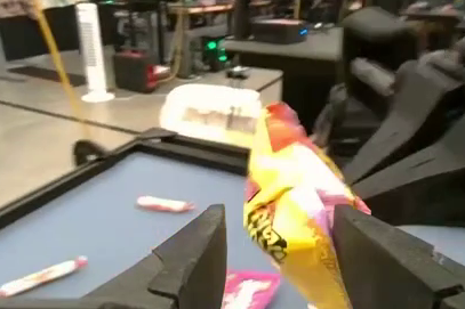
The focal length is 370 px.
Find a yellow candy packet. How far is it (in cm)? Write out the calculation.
Pixel: (297, 188)
Endpoints: (265, 251), (347, 188)
Span in pixels = sqrt((347 - 265)**2 + (251 - 188)**2) = 103 px
Real span ~ 3.4 cm
Distance = focal length * real span / span in pixels = 370 * 3.4 / 103 = 12.2 cm
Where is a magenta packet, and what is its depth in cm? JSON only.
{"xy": [251, 286], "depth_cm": 37.9}
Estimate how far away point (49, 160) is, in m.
2.595
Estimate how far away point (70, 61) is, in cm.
476.9
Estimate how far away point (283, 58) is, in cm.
97.0
